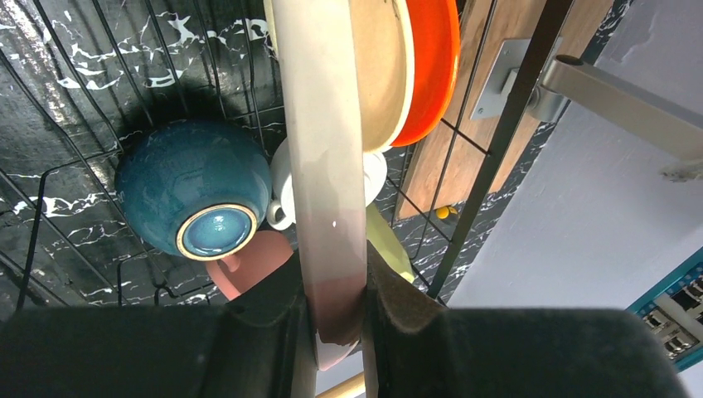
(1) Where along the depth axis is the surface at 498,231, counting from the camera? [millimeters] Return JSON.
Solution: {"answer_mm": 781}
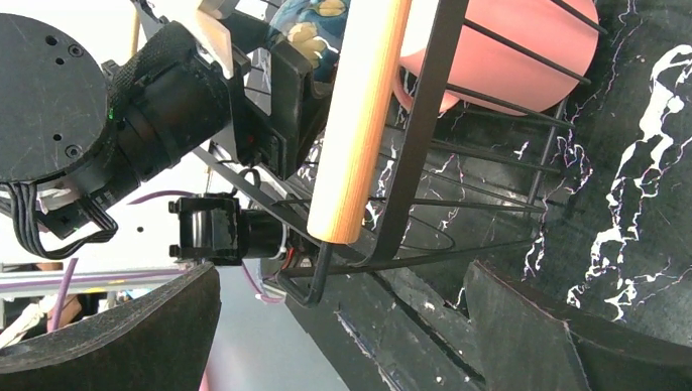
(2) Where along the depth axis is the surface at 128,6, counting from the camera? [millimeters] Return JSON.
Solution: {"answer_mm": 642}
